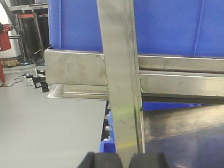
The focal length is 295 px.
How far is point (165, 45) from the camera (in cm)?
62.8
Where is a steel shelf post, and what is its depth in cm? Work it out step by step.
Position in the image: (121, 64)
Edges: (107, 75), (138, 71)
Apparent size = √((138 - 107)² + (75 - 71)²) = 31 px
Physical size ≈ 6.0 cm
Depth = focal length · physical size / apparent size = 295 · 6.0 / 31 = 57.1 cm
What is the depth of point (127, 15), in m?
0.524
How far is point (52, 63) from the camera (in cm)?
59.6
